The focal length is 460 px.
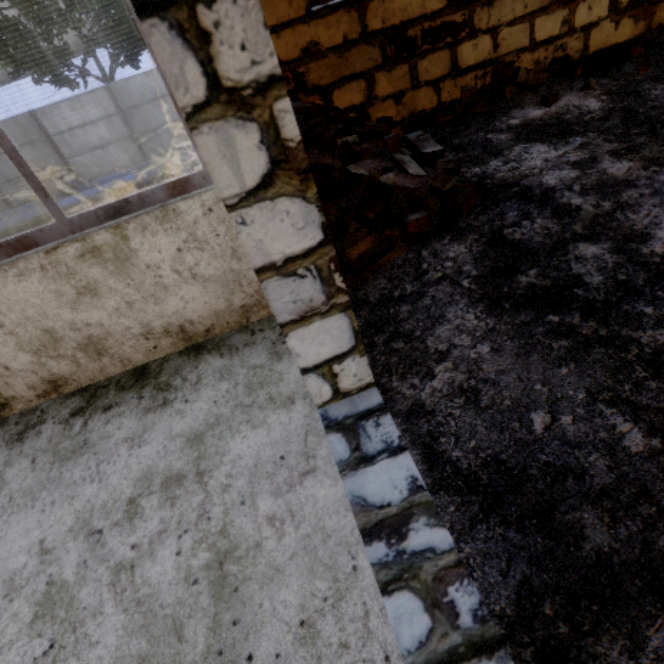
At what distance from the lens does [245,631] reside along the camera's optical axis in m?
1.50

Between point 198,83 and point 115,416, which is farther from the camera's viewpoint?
point 115,416

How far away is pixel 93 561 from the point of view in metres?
1.89

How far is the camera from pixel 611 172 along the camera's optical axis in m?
3.08

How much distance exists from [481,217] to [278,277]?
189 centimetres

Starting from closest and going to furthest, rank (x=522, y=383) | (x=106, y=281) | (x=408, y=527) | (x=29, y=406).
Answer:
(x=408, y=527), (x=522, y=383), (x=106, y=281), (x=29, y=406)

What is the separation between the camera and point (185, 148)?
63.5ft

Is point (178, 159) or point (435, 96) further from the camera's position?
point (178, 159)

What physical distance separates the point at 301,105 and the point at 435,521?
3513 millimetres

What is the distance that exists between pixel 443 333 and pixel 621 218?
53.3 inches

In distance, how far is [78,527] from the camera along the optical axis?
205 cm

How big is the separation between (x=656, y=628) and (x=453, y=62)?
4.90 metres

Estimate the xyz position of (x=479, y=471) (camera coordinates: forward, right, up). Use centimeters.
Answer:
(170, 57, -54)

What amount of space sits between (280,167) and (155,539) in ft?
5.04

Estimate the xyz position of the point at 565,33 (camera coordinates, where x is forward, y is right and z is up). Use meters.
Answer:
(4.77, 2.35, 2.95)

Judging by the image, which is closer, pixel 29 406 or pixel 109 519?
pixel 109 519

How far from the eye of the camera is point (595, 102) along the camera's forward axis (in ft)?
13.1

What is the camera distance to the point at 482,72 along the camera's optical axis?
15.7ft

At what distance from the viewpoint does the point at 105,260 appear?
2478mm

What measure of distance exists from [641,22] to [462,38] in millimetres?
2035

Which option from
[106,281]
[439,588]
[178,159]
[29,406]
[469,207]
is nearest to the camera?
[439,588]

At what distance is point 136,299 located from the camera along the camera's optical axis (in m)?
2.63

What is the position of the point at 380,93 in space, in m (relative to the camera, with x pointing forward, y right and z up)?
(4.66, 0.49, 2.26)
